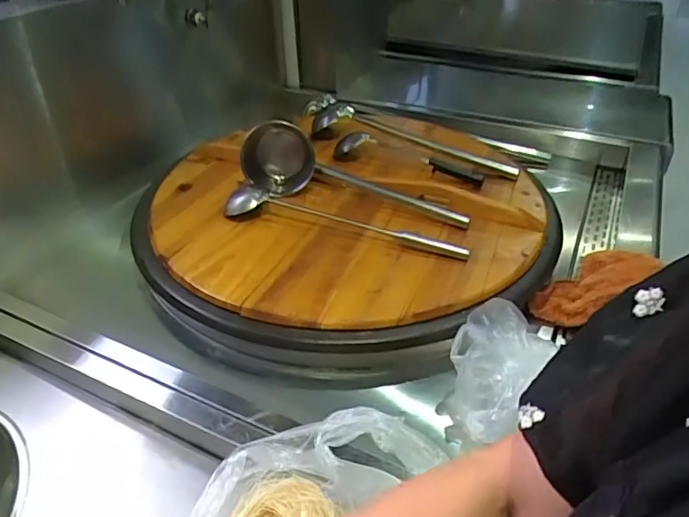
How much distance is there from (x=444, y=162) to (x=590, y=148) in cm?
50.9

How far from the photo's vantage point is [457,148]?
1153 mm

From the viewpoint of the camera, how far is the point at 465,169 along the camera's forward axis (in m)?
1.110

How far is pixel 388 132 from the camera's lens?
3.917 feet

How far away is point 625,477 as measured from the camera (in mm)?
235

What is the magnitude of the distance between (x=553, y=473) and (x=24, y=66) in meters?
2.125

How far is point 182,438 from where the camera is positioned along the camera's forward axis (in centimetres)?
69.6

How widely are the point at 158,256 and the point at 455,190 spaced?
1.823 ft

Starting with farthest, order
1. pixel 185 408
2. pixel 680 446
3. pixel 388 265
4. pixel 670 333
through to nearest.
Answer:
pixel 388 265, pixel 185 408, pixel 670 333, pixel 680 446

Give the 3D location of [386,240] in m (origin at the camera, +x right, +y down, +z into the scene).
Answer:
(0.073, -0.030, 0.913)

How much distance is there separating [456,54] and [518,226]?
128.8 centimetres

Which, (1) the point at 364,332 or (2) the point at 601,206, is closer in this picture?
(1) the point at 364,332

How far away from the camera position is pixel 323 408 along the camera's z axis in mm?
785

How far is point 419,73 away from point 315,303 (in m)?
1.483

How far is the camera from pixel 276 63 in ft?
4.943

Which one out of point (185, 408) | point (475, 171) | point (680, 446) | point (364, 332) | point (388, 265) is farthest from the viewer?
point (475, 171)

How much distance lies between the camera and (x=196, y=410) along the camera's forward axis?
0.675 meters

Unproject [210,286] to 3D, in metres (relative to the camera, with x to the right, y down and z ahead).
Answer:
(-0.213, 0.045, 0.837)

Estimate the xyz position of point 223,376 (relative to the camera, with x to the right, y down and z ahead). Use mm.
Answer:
(-185, 181, 807)

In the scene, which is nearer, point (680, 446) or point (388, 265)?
point (680, 446)

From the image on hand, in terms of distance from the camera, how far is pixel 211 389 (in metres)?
0.696

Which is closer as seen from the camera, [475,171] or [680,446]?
[680,446]

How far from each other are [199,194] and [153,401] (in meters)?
0.494
